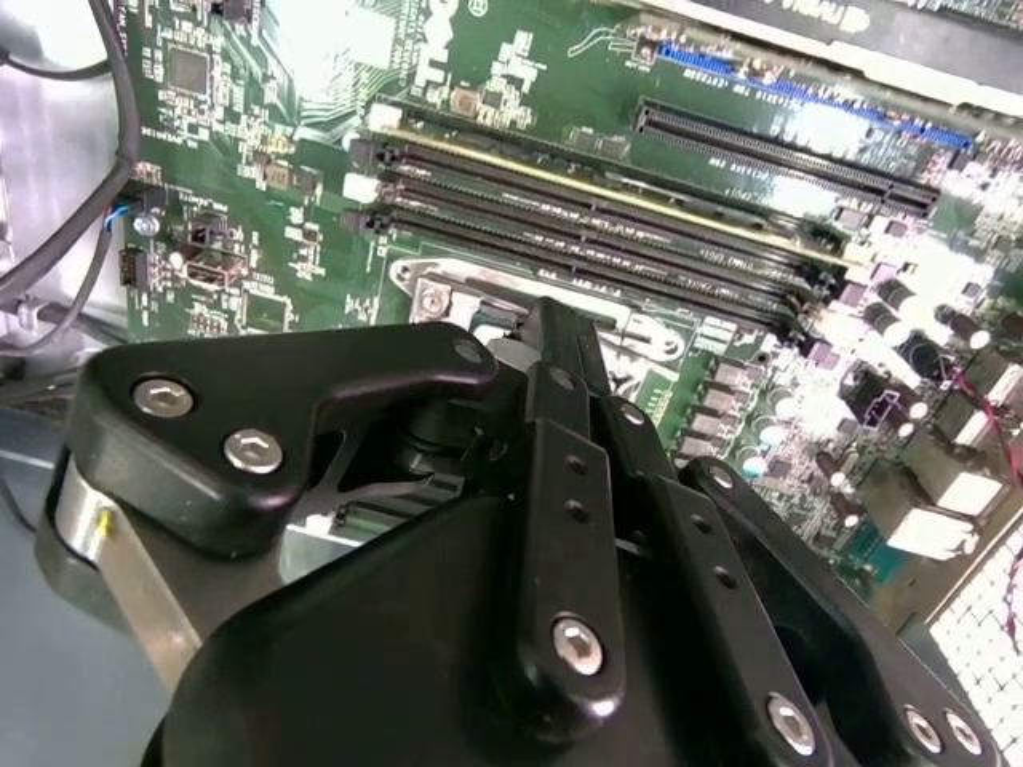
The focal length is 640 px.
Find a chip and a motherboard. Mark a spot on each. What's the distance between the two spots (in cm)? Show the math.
Chip: pixel (186, 67), depth ≈ 18.8 cm
Motherboard: pixel (784, 230), depth ≈ 19.6 cm
Difference across the image ≈ 18.9 cm
Depth difference = 19.6 - 18.8 = 0.8 cm
Total distance = √(difference across the image² + depth difference²) = √(18.9² + 0.8²) = 18.9 cm
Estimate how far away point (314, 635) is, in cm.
6.1
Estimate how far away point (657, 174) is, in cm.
19.2
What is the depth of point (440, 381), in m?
0.105
